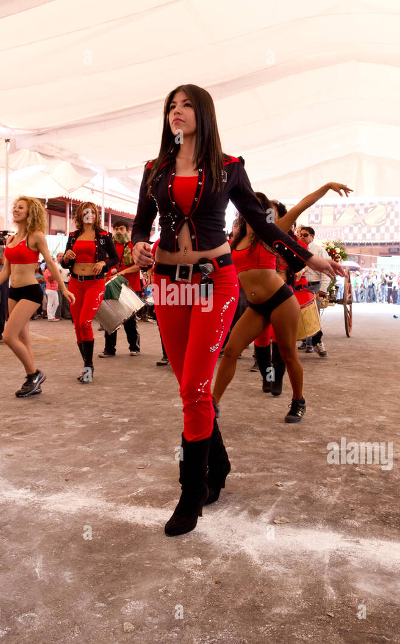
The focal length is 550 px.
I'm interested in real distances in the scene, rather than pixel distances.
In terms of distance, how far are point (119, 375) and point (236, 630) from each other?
5010 millimetres

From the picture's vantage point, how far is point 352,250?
42581 millimetres

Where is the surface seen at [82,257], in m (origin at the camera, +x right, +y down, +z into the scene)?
(-1.35, -0.74, 6.27)

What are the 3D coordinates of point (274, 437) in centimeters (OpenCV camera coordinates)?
(55, 86, 410)

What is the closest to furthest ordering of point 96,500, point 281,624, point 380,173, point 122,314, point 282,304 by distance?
point 281,624
point 96,500
point 282,304
point 122,314
point 380,173

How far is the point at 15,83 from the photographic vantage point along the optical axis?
9063 millimetres

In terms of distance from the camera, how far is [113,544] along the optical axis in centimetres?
241

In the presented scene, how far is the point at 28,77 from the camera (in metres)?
8.96

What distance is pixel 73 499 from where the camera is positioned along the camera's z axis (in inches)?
114

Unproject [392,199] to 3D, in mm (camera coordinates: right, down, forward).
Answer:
(13690, -8736, 39826)

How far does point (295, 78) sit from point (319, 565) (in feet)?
41.6

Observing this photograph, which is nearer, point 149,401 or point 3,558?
point 3,558

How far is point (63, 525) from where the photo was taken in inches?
102

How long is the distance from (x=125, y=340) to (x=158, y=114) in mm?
5022

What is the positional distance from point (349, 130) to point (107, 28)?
516 inches

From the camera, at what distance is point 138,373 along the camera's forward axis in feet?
22.5

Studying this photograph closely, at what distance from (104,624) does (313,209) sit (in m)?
41.5

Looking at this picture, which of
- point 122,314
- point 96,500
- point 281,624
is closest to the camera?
point 281,624

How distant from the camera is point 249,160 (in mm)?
18895

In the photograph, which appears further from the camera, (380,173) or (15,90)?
(380,173)

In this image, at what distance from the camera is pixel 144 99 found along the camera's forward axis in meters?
11.1

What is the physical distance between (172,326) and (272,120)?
544 inches

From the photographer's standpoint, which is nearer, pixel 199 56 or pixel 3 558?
pixel 3 558
